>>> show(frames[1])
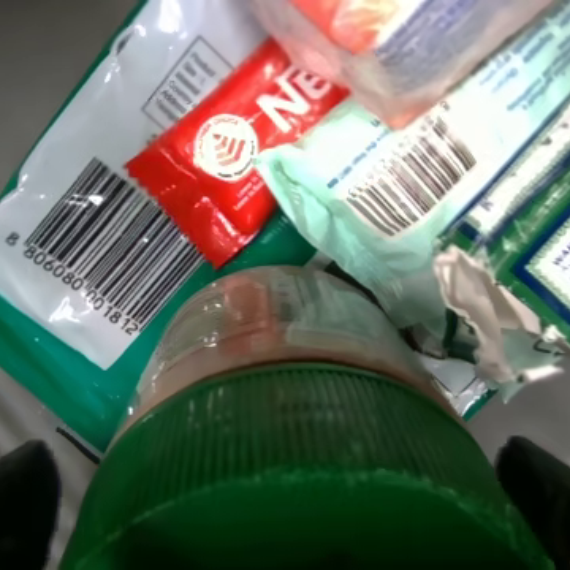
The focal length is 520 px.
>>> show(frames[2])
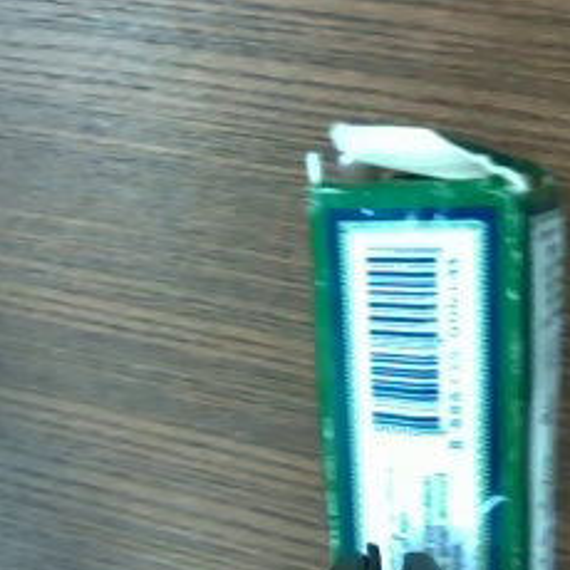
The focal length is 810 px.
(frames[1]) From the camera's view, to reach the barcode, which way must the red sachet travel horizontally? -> left
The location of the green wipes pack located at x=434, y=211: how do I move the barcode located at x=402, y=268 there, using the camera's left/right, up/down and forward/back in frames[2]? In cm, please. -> right by 0.4, up by 0.7 and back by 0.1
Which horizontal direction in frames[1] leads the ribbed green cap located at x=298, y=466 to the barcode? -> left
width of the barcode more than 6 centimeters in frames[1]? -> No.
